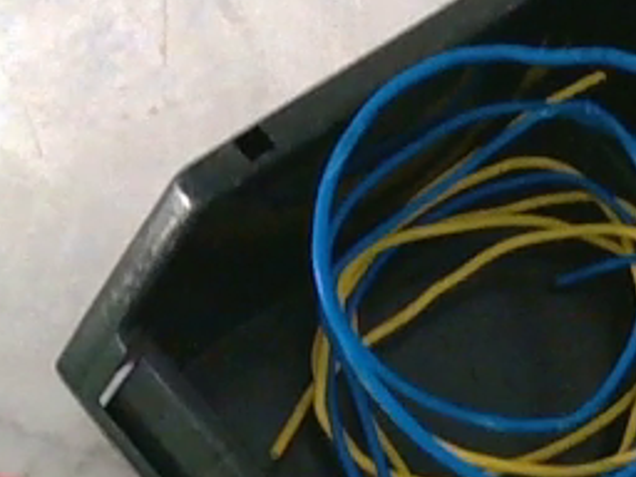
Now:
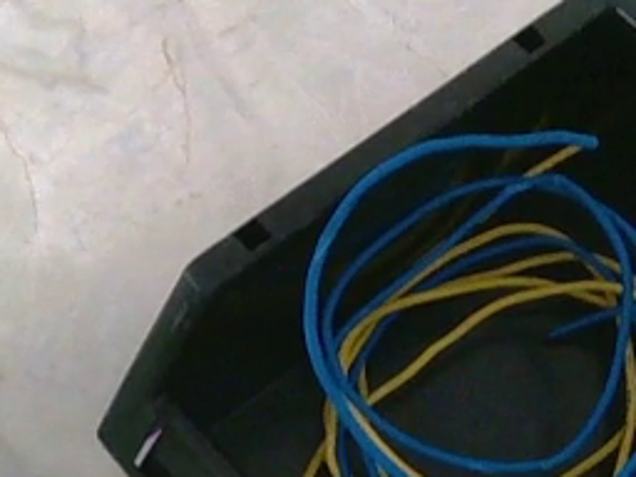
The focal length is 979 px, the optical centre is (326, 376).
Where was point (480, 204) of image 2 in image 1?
[497, 130]
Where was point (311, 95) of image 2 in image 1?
[305, 0]
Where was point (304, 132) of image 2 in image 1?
[295, 41]
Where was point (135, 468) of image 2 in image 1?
[99, 407]
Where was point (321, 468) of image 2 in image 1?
[307, 416]
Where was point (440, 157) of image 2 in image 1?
[470, 69]
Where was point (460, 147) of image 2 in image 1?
[493, 59]
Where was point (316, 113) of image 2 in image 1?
[310, 20]
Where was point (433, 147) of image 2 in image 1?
[464, 56]
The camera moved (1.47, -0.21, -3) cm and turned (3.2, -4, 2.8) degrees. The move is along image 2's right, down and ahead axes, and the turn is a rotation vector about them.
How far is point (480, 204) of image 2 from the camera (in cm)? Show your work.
Same point in image 1: (497, 130)
Lens distortion: small
With the camera's turn undone = (497, 130) rotated by (-3.2, 4, -2.8) degrees = (555, 175)
Shift in x = 555 − 480 = 75 px
Pixels from centre = 555 − 326 = 229 px
Depth = (focal length × move right − pixels from centre × move ahead) / shift = (979 × 1.47 − 229 × (-3)) / 75 = (1439.13 − (-687)) / 75 = 2126.13 / 75 = 28.3 cm
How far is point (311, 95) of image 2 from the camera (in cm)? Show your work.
Same point in image 1: (305, 0)
Lens distortion: small
With the camera's turn undone = (305, 0) rotated by (-3.2, 4, -2.8) degrees = (356, 61)
Shift in x = 356 − 311 = 45 px
Pixels from centre = 356 − 326 = 30 px
Depth = (focal length × move right − pixels from centre × move ahead) / shift = (979 × 1.47 − 30 × (-3)) / 45 = (1439.13 − (-90)) / 45 = 1529.13 / 45 = 34.0 cm
